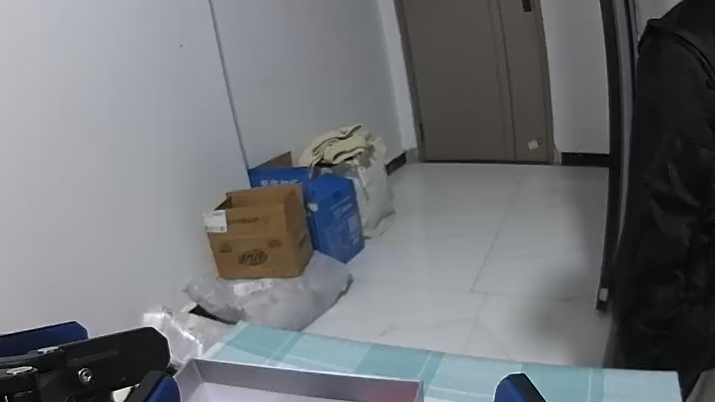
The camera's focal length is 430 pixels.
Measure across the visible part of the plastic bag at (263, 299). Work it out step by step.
Actual size: about 44.0 cm
Edge pixels: (206, 311), (350, 282)
Size in pixels = sqrt((350 - 206)^2 + (311 - 282)^2) = 147 px
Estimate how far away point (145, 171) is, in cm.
108.8
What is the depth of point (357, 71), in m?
2.049
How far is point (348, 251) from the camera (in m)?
1.518
